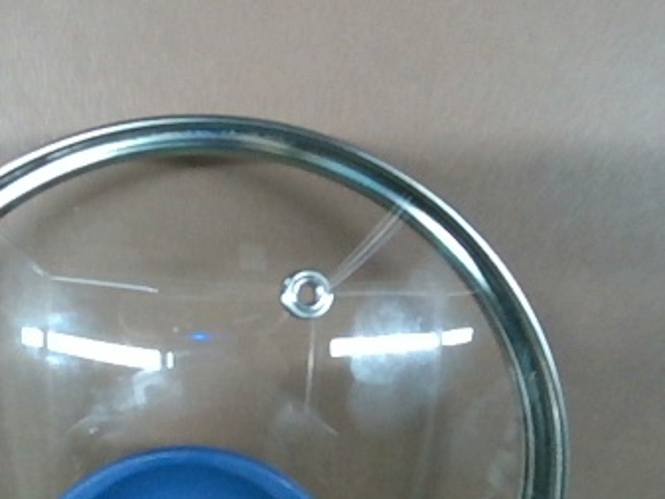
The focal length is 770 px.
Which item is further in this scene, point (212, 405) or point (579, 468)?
point (579, 468)

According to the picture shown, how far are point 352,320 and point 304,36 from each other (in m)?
0.073

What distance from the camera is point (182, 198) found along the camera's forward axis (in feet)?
0.590

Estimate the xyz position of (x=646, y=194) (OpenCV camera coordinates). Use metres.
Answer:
(0.083, -0.014, 0.216)

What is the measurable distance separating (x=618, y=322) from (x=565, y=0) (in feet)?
0.283

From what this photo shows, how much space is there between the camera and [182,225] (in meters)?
0.180

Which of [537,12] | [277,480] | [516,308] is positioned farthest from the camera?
[537,12]

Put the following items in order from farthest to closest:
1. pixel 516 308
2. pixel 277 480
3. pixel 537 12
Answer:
pixel 537 12 > pixel 516 308 > pixel 277 480

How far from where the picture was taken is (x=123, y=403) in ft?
0.605

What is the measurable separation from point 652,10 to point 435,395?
0.371 ft

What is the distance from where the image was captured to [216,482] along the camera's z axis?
12.5 cm

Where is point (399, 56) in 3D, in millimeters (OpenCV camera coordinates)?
(16, -49, 203)

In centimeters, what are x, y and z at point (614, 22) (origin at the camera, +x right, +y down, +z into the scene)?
(7.1, -5.7, 21.0)

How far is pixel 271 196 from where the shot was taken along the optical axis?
0.598 feet

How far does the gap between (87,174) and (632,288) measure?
0.486ft

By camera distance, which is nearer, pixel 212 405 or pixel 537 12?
pixel 212 405

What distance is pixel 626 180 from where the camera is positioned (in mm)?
215

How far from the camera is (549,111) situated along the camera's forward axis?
0.690 ft

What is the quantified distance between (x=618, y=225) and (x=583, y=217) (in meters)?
0.010

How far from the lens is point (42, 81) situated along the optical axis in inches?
7.53

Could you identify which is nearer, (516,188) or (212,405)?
(212,405)

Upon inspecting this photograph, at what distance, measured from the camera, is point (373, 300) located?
7.37 inches

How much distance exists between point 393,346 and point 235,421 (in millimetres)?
43
